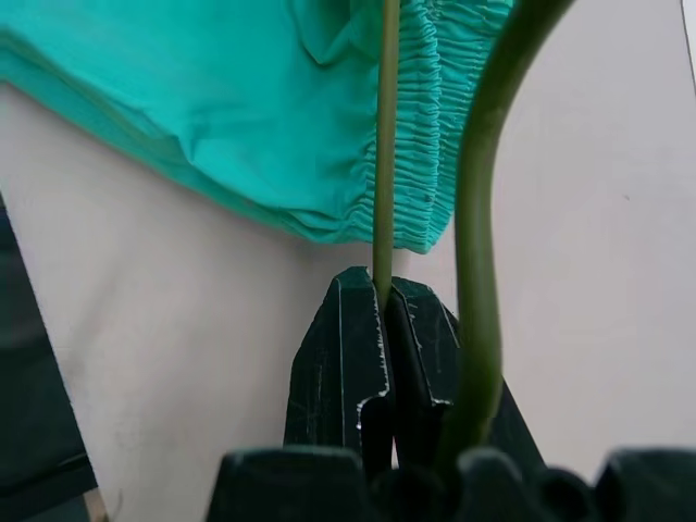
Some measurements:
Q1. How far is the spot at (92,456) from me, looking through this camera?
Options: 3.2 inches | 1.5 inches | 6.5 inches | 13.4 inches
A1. 6.5 inches

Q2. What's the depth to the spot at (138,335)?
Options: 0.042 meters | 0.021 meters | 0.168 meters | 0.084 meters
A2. 0.168 meters

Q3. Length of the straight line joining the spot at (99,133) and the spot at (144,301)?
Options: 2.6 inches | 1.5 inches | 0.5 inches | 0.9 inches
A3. 2.6 inches

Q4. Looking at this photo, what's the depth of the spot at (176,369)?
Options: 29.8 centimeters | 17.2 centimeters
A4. 17.2 centimeters

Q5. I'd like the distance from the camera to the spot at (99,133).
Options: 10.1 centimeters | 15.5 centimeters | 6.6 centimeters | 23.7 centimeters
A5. 15.5 centimeters

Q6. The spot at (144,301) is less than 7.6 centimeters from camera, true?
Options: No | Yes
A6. No

